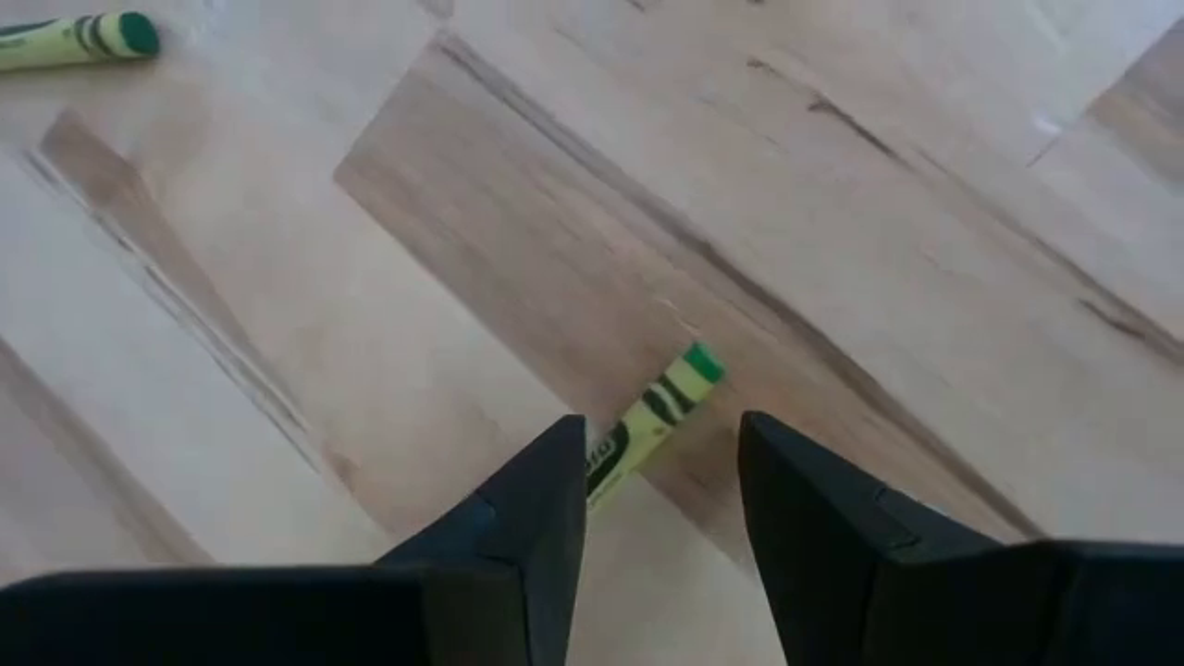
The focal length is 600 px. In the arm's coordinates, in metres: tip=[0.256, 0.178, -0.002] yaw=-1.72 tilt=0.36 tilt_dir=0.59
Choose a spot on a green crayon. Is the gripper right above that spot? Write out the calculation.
Green crayon: pixel (652, 417)
Going straight down, the gripper lands at: (662, 435)
Gap right in the image ≈ -0.003 m
Gap up in the image ≈ 0.004 m
Image right, in the arm's axes = (cos(yaw), sin(yaw)) = (cos(-1.72), sin(-1.72)) = (-0.149, -0.989)
Image up, in the arm's axes = (-sin(yaw), cos(yaw)) = (0.989, -0.149)
Move = gap right × image right + gap up × image up = -0.003 × (-0.149, -0.989) + 0.004 × (0.989, -0.149) = (0.004, 0.002) m
Goal = tip + move = (0.256, 0.178) + (0.004, 0.002) = (0.260, 0.180) m
Distance to move = √(0.004² + 0.002²) = 0.004 m
Lined up (within 0.02 m)? 0.004 < 0.02, so yes
